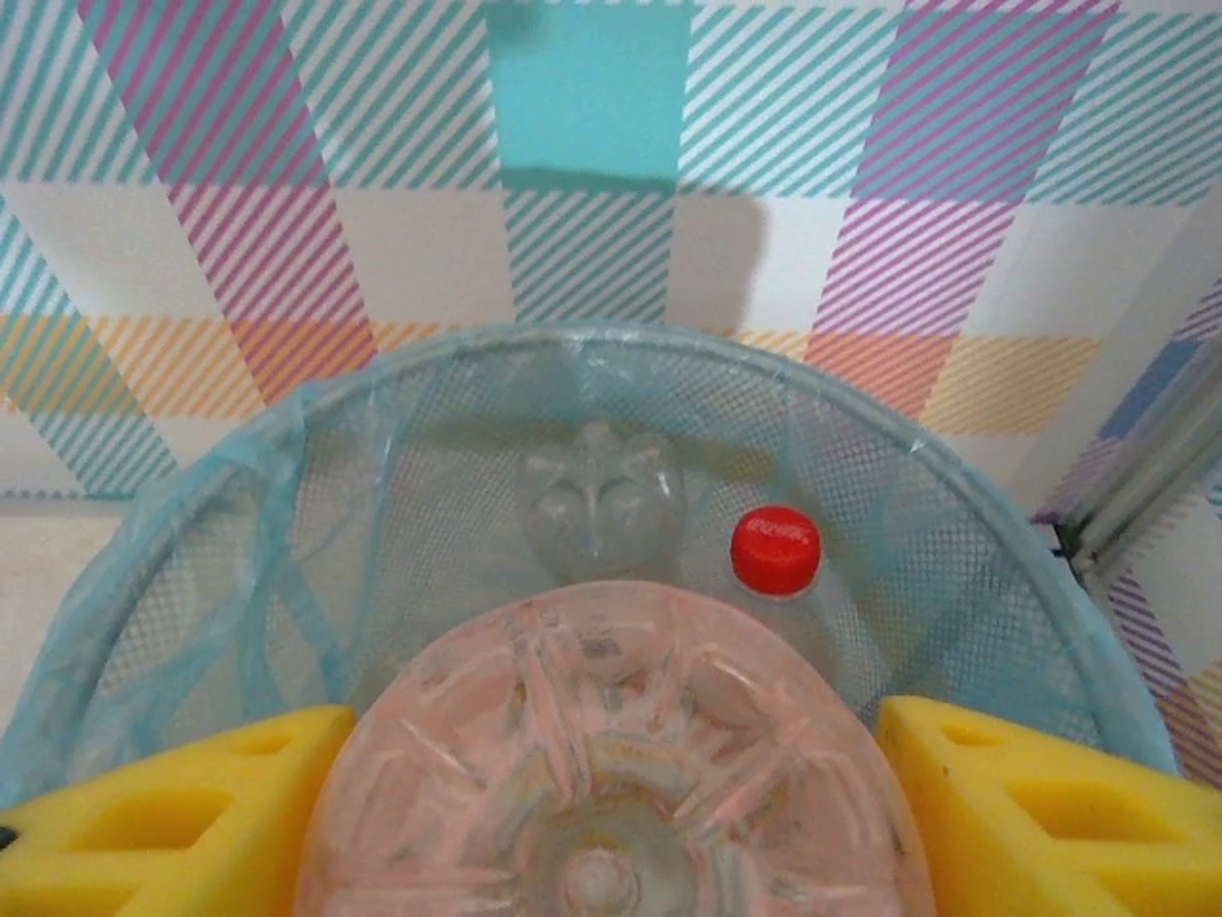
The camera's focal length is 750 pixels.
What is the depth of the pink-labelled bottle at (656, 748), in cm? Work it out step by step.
Actual span ≈ 5.7 cm
Edge pixels: (344, 748), (877, 748)
Span in pixels = 877 - 344 = 533 px
Distance from the camera = focal length * actual span / span in pixels = 750 * 5.7 / 533 = 8.0 cm
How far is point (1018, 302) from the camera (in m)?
0.426
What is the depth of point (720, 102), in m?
0.341
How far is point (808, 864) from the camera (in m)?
0.073
